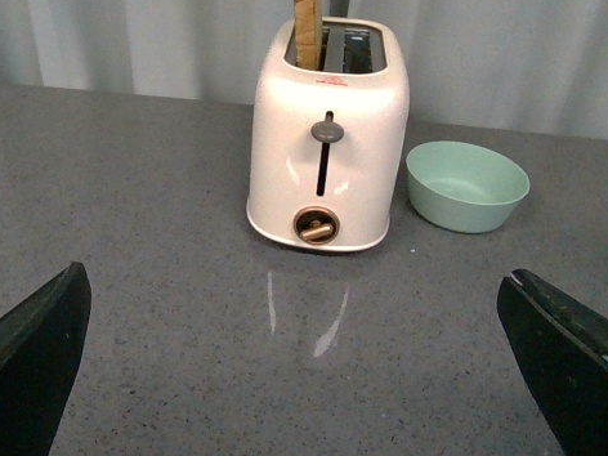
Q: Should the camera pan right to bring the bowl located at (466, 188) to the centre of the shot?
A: yes
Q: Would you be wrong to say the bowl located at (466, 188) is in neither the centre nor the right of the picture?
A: yes
